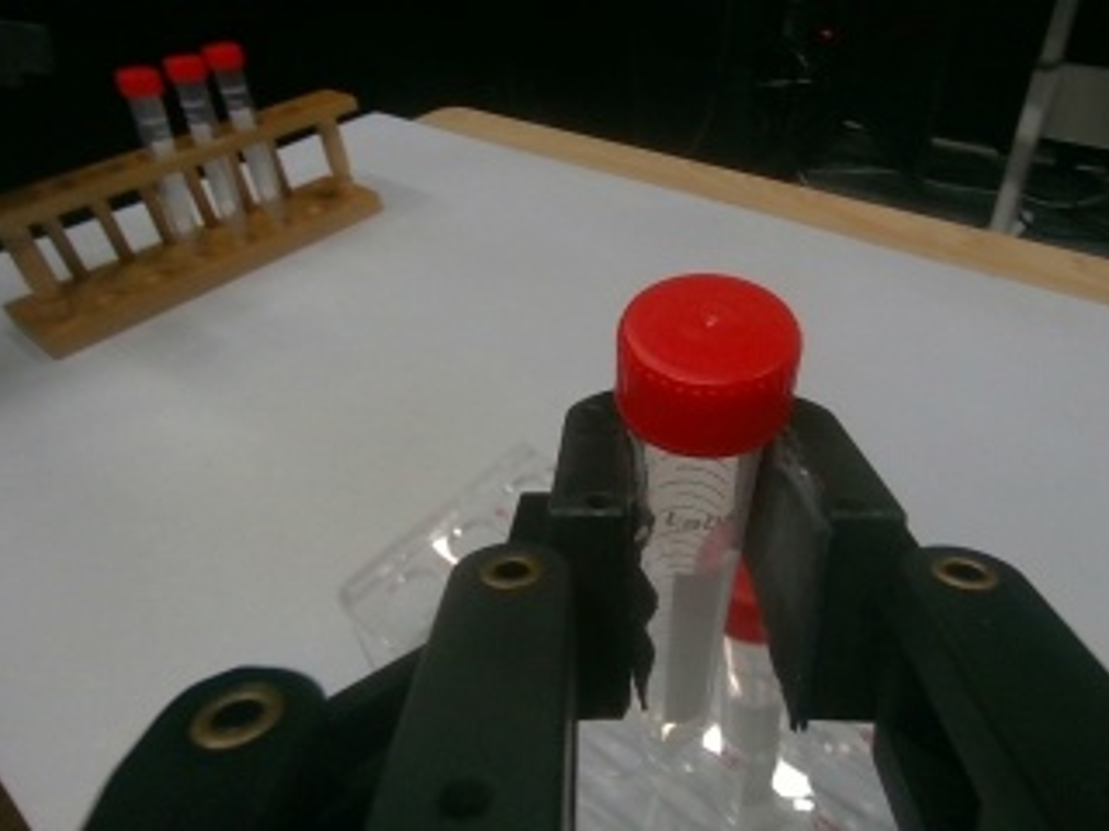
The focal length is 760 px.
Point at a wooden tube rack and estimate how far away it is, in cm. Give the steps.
Pixel: (88, 302)
Edge pixels: (156, 161), (200, 292)
Size in pixels = sqrt((200 - 156)^2 + (292 - 161)^2) = 138 px
Physical size ≈ 8.3 cm
Distance from the camera = focal length * physical size / size in pixels = 760 * 8.3 / 138 = 45.7 cm
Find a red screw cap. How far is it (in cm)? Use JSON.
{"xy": [136, 77], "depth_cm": 42.2}
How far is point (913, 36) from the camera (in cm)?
167.7
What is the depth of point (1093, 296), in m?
0.47
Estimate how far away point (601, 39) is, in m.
1.65
